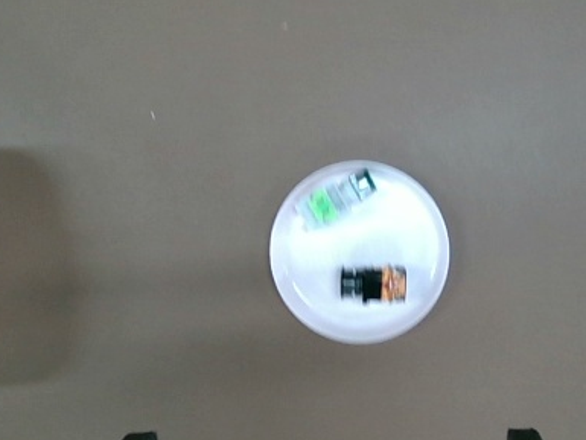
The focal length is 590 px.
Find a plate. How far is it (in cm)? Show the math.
Position in the image: (396, 226)
Opposite edges: (295, 188), (423, 316)
Span in the image = √((423 - 295)² + (316 - 188)²) = 181 px
Physical span ≈ 18.6 cm
Distance = focal length × physical span / span in the image = 590 × 18.6 / 181 = 60.6 cm
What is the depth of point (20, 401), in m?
0.645
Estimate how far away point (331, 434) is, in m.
0.636
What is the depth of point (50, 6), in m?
0.615
